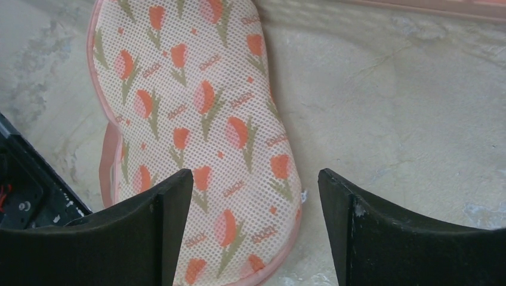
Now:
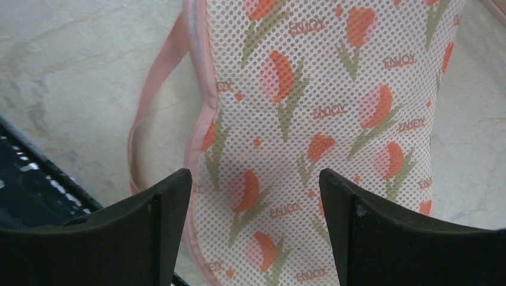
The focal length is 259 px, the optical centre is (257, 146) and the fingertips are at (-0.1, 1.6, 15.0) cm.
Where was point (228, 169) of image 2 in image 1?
[132, 168]
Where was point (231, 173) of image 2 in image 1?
[134, 169]
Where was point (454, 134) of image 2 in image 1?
[331, 97]
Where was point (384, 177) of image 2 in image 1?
[239, 146]
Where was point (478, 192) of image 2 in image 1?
[390, 143]
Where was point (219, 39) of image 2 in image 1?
[108, 95]
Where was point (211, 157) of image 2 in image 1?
[123, 163]
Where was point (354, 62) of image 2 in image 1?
[182, 76]
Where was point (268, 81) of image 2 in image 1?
[138, 107]
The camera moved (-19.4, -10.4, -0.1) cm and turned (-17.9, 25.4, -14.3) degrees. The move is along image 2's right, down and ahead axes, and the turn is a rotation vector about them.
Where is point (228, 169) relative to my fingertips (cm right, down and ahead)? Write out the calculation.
Match in image 1: (132, 168)
Lens distortion: small
With the camera's turn undone = (132, 168) rotated by (17.9, -25.4, 14.3) degrees = (-69, 8)
Shift in x = -69 - 228 = -297 px
Pixels from centre = -69 - 257 = -326 px
Depth = (focal length * move right - pixels from centre * move ahead) / shift = (259 * (-19.4) - (-326) * (-0.1)) / (-297) = (-5024.6 - 32.6) / (-297) = -5057.2 / (-297) = 17.0 cm
Right of the camera = (x - centre x) * depth / focal length = (228 - 257) * 17.0 / 259 = -1.9 cm
Down from the camera = (y - centre y) * depth / focal length = (169 - 146) * 17.0 / 259 = 1.5 cm
Offset = (right, down, depth) - fingertips = (-1.9, 1.5, 17.0) - (-0.1, 1.6, 15.0) = (-1.8, -0.1, 2.0) cm
Between the fingers? maybe
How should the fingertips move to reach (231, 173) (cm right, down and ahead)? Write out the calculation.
Match in image 1: (134, 169)
Lens distortion: small
With the camera's turn undone = (134, 169) rotated by (17.9, -25.4, 14.3) degrees = (-64, 11)
Shift in x = -64 - 231 = -295 px
Pixels from centre = -64 - 257 = -321 px
Depth = (focal length * move right - pixels from centre * move ahead) / shift = (259 * (-19.4) - (-321) * (-0.1)) / (-295) = (-5024.6 - 32.1) / (-295) = -5056.7 / (-295) = 17.1 cm
Right of the camera = (x - centre x) * depth / focal length = (231 - 257) * 17.1 / 259 = -1.7 cm
Down from the camera = (y - centre y) * depth / focal length = (173 - 146) * 17.1 / 259 = 1.8 cm
Offset = (right, down, depth) - fingertips = (-1.7, 1.8, 17.1) - (-0.1, 1.6, 15.0) = (-1.6, 0.2, 2.1) cm
Between the fingers? maybe
